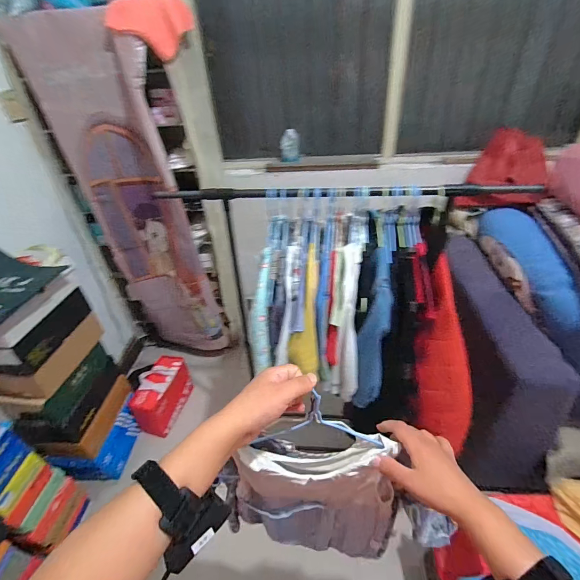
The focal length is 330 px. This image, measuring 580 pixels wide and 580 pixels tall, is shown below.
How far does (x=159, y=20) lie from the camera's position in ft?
3.310

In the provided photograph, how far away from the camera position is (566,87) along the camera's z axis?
54.65 inches

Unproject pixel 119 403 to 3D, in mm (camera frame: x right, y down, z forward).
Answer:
(-735, 483, 1412)

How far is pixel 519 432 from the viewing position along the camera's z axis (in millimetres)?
1133

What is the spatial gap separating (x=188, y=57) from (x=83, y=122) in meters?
0.459

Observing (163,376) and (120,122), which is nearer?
(120,122)

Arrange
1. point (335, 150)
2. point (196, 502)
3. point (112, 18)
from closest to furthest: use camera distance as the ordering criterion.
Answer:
1. point (196, 502)
2. point (112, 18)
3. point (335, 150)

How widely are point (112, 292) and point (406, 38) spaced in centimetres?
181.9

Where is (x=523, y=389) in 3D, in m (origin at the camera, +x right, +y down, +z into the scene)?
(0.771, 0.328, 1.101)

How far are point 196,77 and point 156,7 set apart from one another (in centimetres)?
33.6

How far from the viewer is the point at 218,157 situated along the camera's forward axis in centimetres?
153.9

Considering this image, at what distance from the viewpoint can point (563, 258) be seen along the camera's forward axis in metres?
1.010

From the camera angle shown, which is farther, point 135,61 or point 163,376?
point 163,376

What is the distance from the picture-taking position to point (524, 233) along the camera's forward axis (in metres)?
1.236

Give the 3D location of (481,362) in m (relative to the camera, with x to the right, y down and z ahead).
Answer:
(0.695, 0.260, 1.208)

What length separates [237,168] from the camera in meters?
1.663

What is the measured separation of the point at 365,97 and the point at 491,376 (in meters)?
1.292

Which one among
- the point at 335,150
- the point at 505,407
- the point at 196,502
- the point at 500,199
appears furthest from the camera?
the point at 335,150

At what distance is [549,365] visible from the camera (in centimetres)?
101.7

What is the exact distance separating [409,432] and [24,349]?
1.147m

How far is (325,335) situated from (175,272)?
1065mm

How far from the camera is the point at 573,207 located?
1.108 metres

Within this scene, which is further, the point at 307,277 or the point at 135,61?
the point at 135,61
